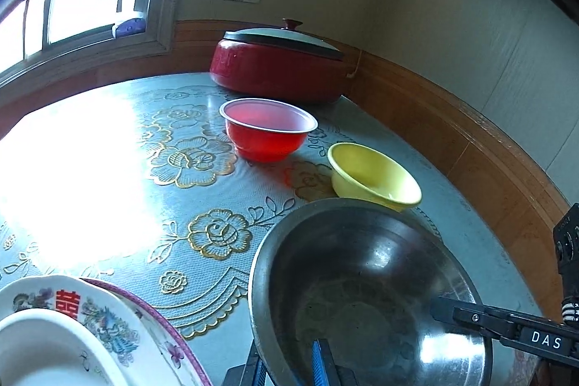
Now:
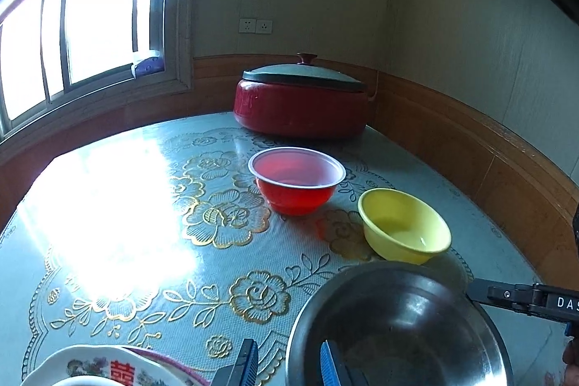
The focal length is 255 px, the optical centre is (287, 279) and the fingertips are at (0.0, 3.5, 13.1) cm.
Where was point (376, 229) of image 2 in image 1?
[345, 175]
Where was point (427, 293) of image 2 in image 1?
[398, 238]
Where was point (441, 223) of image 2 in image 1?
[411, 181]
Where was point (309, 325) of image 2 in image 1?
[271, 261]
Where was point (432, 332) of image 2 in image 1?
[403, 281]
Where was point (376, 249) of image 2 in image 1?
[343, 196]
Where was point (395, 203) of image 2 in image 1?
[365, 159]
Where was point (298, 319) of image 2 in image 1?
[258, 253]
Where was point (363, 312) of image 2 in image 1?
[330, 252]
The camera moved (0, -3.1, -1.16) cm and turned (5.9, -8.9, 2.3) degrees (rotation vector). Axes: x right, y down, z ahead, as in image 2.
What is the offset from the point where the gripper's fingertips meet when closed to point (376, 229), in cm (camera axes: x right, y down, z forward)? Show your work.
Match in image 1: (345, 175)
Lens distortion: too large to triangulate
Depth ≈ 23.9 cm
Right of the camera ≈ 8.9 cm
Down from the camera ≈ -5.0 cm
Offset = (right, down, depth) - fingertips = (8.9, -5.0, 23.9) - (0.0, 3.5, 13.1) = (8.9, -8.5, 10.8) cm
Between the fingers? no
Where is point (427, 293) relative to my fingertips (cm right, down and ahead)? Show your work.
Match in image 1: (398, 238)
Lens distortion: too large to triangulate
Depth ≈ 19.1 cm
Right of the camera ≈ 11.7 cm
Down from the camera ≈ 1.2 cm
Offset = (right, down, depth) - fingertips = (11.7, 1.2, 19.1) - (0.0, 3.5, 13.1) = (11.7, -2.3, 6.0) cm
Between the fingers? no
